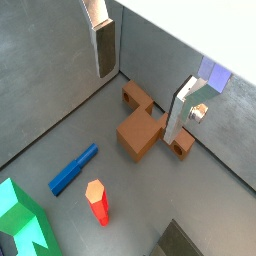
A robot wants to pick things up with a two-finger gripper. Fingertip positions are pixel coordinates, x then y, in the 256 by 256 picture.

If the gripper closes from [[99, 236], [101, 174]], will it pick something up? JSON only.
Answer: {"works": true}

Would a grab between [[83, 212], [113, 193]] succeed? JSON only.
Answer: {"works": true}

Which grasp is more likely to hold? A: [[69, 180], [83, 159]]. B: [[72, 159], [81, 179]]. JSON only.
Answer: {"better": "B", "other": "too_narrow"}

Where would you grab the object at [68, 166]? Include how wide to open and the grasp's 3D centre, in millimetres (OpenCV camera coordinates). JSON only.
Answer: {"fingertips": [[73, 159], [75, 186]], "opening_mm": 44, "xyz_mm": [-96, 61, 298]}

